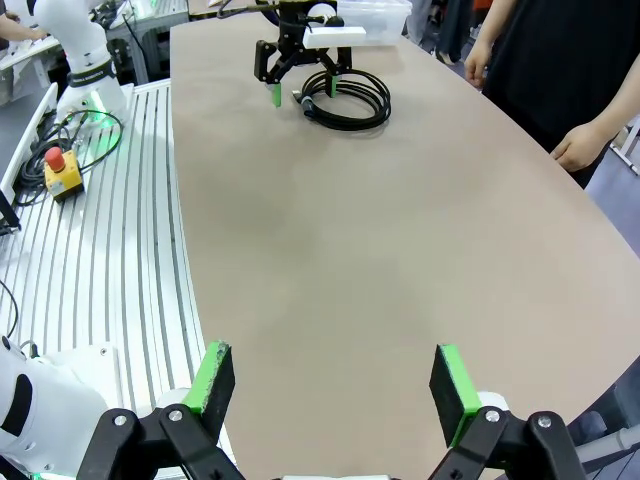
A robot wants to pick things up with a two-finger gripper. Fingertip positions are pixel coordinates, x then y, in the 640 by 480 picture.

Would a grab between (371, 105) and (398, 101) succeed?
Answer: Yes

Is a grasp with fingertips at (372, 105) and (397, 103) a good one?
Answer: Yes

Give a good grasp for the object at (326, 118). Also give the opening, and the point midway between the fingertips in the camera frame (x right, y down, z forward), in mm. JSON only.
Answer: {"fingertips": [[374, 109], [395, 108]], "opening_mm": 39, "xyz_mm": [107, -231, 564]}

